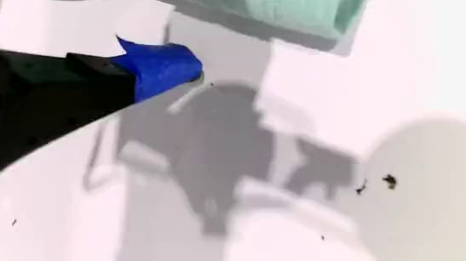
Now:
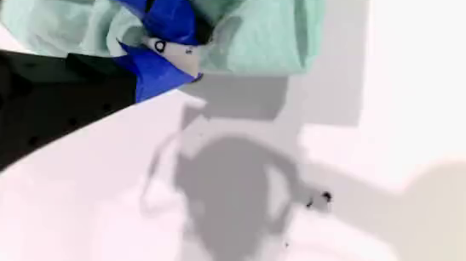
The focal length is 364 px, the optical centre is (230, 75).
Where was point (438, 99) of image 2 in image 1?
out of view
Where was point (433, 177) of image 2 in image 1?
out of view
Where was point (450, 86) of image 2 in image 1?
out of view
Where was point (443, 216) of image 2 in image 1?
out of view
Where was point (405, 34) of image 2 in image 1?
out of view
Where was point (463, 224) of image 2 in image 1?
out of view
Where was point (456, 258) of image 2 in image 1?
out of view
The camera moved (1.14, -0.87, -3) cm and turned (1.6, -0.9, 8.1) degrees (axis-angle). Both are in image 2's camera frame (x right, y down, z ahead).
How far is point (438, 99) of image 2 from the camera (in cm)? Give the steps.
In image 1: out of view, so can't triangulate
Depth ≈ 10.1 cm
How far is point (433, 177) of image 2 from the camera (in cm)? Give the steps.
In image 1: out of view, so can't triangulate
Depth ≈ 10.3 cm
